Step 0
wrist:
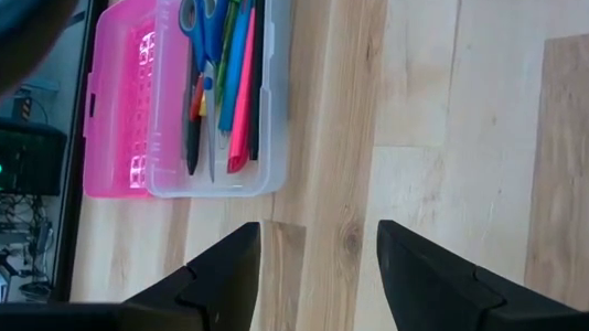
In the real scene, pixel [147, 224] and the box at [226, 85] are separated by 17.9 cm, point to point.
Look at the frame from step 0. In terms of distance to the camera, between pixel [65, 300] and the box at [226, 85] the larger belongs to pixel [65, 300].
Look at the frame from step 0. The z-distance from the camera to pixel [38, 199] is 260.0 cm.
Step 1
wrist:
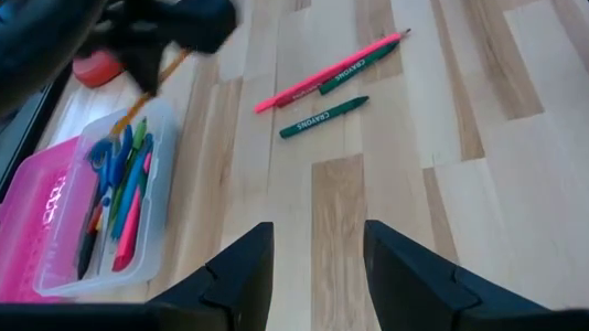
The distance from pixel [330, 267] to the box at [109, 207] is 24.7 cm.
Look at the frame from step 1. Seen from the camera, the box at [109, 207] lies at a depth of 36.9 cm.
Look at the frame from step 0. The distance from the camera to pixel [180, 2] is 33.3 cm.
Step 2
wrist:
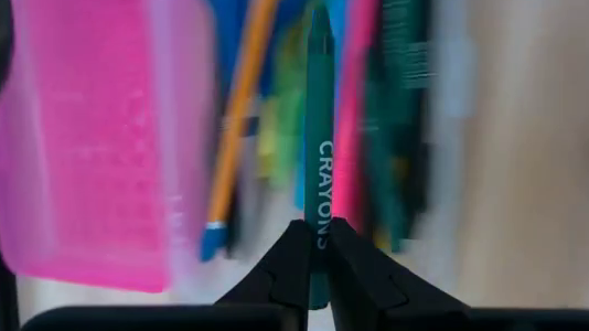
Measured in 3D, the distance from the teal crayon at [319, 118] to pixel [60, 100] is 22.5 cm.
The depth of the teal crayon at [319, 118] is 9.7 cm.
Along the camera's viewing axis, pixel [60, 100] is 24.3 cm out.
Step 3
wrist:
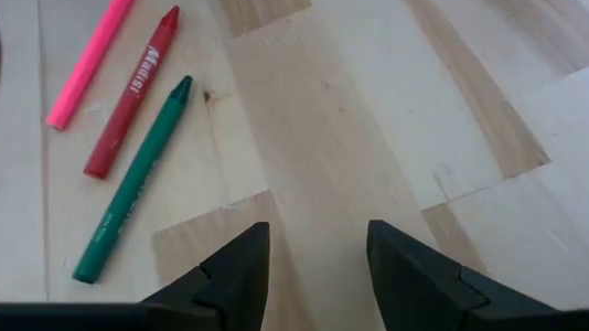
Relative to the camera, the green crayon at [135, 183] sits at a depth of 13.2 cm.
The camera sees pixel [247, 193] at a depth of 12.7 cm.
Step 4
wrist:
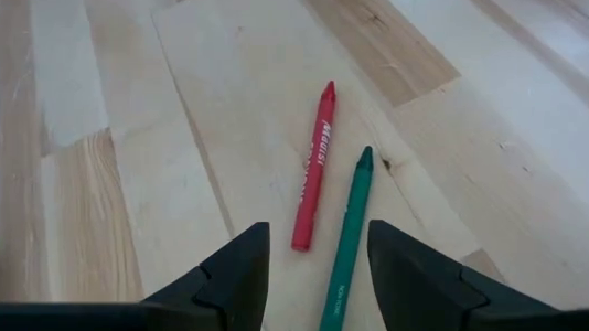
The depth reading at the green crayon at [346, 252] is 14.1 cm.
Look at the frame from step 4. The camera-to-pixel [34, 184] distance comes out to 19.3 cm.
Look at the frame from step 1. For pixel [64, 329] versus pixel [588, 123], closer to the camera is pixel [64, 329].
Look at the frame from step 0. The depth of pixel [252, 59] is 28.3 cm.
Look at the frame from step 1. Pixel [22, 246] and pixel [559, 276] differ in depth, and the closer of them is pixel [559, 276].
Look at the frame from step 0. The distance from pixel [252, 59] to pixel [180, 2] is 11.1 cm.
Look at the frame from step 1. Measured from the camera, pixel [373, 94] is 33.0 cm away.
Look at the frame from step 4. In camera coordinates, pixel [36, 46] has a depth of 25.7 cm.
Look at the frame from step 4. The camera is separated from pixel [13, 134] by 21.6 cm.
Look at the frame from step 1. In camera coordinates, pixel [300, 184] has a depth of 31.3 cm.
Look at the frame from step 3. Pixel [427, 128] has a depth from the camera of 12.5 cm.
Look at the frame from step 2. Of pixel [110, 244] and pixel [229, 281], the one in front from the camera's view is pixel [229, 281].
